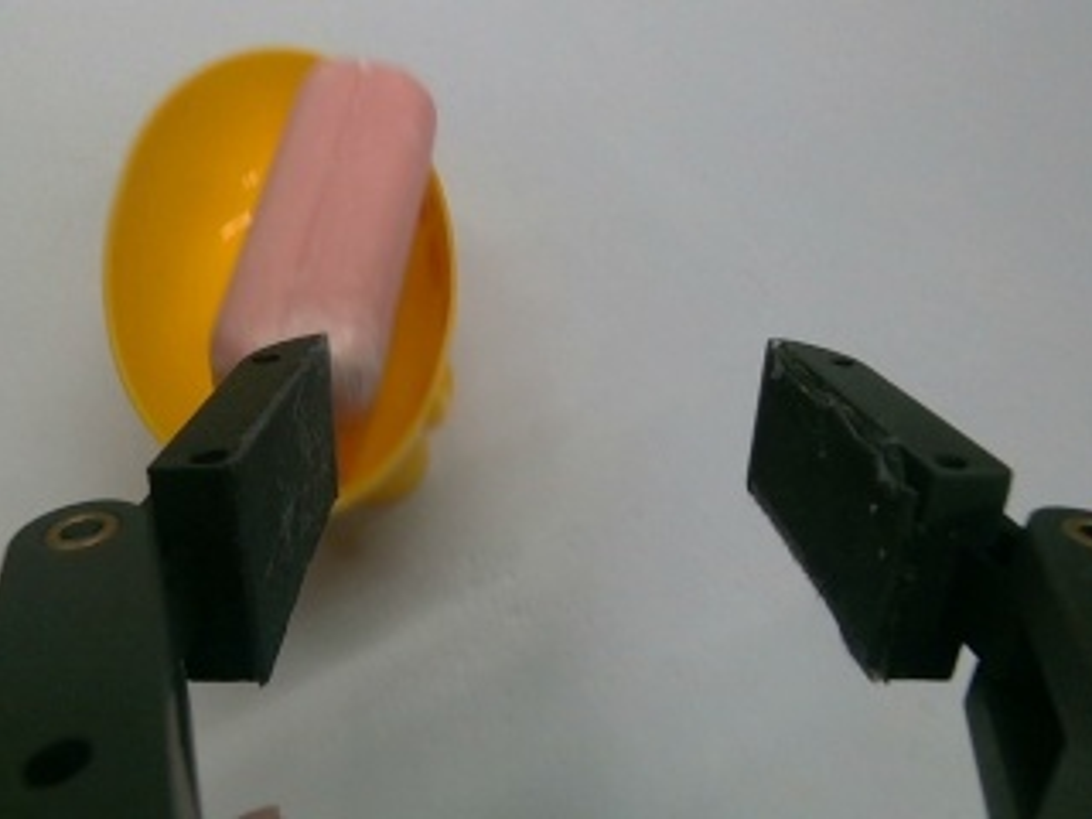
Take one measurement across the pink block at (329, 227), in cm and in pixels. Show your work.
Actual size ~ 3.0 cm
Opposite edges: (260, 204), (406, 253)
Size in pixels = sqrt((406 - 260)**2 + (253 - 204)**2) = 154 px
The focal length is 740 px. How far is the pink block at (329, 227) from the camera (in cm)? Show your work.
Distance = focal length * actual size / size in pixels = 740 * 3.0 / 154 = 14.4 cm
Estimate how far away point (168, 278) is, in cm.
17.4
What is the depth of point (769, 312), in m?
0.230
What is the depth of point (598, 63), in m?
0.285
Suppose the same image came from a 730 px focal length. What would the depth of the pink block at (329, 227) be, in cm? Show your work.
Distance = focal length * actual size / size in pixels = 730 * 3.0 / 154 = 14.2 cm
